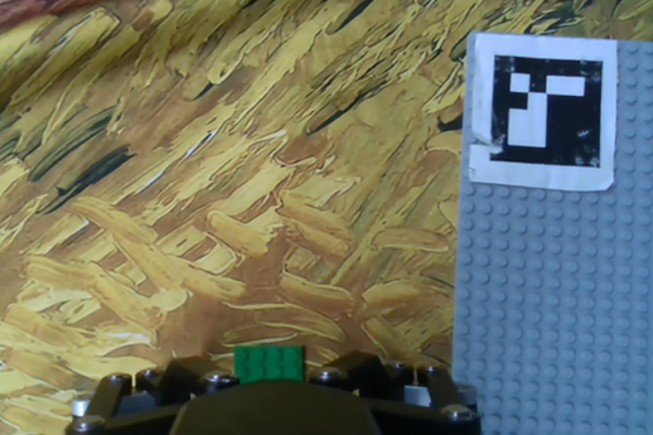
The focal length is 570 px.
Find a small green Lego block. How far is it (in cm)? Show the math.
Location: (269, 362)
Endpoints: (233, 364), (305, 364)
Apparent span = 305 − 233 = 72 px
Actual span ≈ 3.3 cm
Distance = focal length × actual span ÷ apparent span = 570 × 3.3 ÷ 72 = 26.1 cm
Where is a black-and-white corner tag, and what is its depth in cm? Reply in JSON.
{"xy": [542, 105], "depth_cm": 26.5}
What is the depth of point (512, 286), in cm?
26.0
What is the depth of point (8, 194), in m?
0.275
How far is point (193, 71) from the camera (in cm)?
27.7
